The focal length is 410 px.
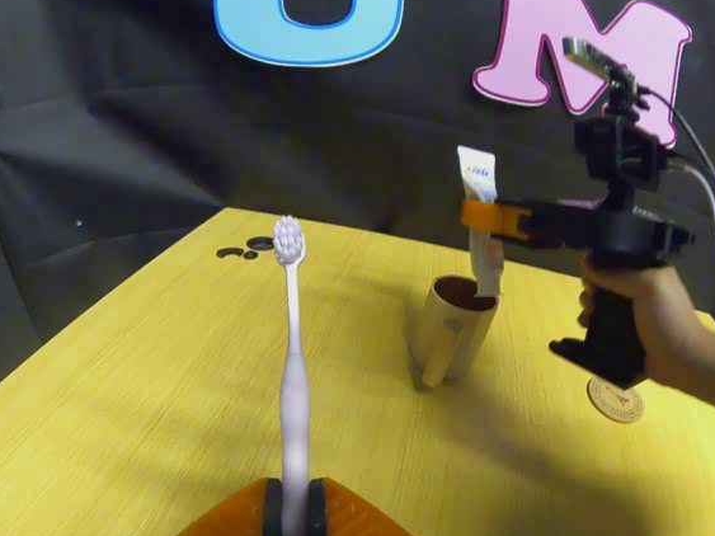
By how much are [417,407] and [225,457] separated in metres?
0.196

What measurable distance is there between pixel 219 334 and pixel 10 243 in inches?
19.59

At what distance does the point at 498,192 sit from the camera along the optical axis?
64.3cm

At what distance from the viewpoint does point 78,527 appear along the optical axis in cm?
19.4

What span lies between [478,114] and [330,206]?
1.034 feet

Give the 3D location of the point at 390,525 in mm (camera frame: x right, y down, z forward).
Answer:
(13, 85, 98)

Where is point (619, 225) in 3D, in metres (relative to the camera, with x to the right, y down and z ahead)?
(0.157, -0.032, 0.206)

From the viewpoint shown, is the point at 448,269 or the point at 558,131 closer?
the point at 558,131

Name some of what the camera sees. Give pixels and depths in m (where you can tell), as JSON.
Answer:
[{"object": "round coaster", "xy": [616, 400], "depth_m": 0.421}, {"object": "cup", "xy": [451, 327], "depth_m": 0.372}, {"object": "toothbrush", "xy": [291, 372]}, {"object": "desktop", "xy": [149, 412], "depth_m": 0.320}, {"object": "toothpaste", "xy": [479, 179]}]

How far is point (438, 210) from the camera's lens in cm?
68.6

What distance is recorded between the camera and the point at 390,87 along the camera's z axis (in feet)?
1.826

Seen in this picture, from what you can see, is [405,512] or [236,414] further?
[236,414]

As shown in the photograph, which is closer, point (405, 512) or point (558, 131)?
point (405, 512)

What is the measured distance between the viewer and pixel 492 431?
0.364 meters

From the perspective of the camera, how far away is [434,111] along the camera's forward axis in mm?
571

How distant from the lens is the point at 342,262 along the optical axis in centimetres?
65.2

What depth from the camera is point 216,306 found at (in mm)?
492

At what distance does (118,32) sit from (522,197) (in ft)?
2.489
